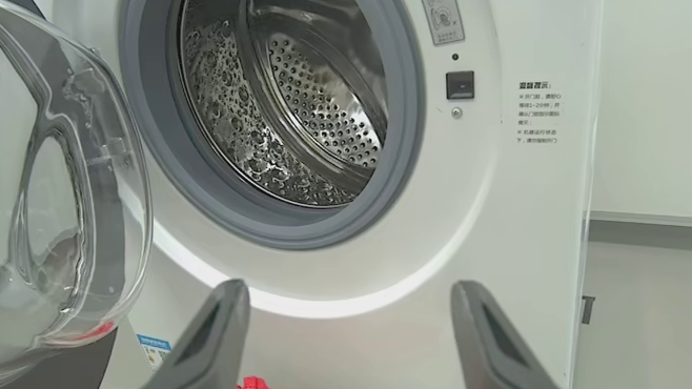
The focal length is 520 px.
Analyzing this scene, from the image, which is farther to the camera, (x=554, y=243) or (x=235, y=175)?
(x=235, y=175)

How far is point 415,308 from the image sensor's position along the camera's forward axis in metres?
0.526

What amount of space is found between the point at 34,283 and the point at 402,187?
1.071ft

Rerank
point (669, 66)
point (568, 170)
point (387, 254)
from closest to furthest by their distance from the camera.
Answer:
point (568, 170)
point (387, 254)
point (669, 66)

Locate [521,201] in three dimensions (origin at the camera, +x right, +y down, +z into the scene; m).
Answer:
(0.146, 0.007, 0.442)

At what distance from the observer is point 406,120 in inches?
18.82

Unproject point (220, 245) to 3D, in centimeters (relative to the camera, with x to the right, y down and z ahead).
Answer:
(-15.5, 6.2, 62.4)

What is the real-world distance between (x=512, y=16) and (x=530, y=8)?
0.49 inches

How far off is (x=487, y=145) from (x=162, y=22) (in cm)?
37.0

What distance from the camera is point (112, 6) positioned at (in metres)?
0.568

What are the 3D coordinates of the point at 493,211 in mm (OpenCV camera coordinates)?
(127, 16, 455)

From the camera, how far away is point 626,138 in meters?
1.021

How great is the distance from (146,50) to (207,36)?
0.069m

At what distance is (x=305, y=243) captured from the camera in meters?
0.572

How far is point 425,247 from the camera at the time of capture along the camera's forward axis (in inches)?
20.33

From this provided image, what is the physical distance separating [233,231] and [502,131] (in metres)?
0.319

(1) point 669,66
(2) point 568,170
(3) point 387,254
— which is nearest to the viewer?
(2) point 568,170

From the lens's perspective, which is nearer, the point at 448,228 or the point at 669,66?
the point at 448,228

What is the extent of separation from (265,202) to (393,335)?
21.3cm

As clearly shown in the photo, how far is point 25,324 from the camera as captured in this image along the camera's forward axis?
360 mm

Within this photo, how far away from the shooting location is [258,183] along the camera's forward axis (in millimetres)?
603

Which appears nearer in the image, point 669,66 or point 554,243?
point 554,243

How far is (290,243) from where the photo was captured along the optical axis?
22.82 inches
